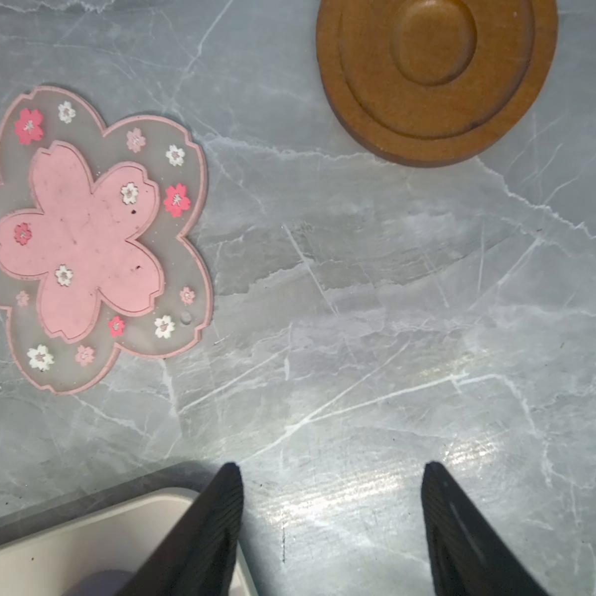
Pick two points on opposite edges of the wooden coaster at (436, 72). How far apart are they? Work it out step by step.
Actual size ≈ 10.1 cm
Opposite edges: (323, 83), (543, 83)
Apparent size = 543 - 323 = 220 px
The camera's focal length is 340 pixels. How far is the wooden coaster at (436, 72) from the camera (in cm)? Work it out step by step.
Depth = focal length * actual size / apparent size = 340 * 10.1 / 220 = 15.6 cm
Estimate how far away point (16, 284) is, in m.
0.19
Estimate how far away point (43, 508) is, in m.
0.19
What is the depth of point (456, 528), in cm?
7.0
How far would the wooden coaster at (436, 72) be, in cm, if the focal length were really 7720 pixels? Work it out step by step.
Depth = focal length * actual size / apparent size = 7720 * 10.1 / 220 = 354.4 cm
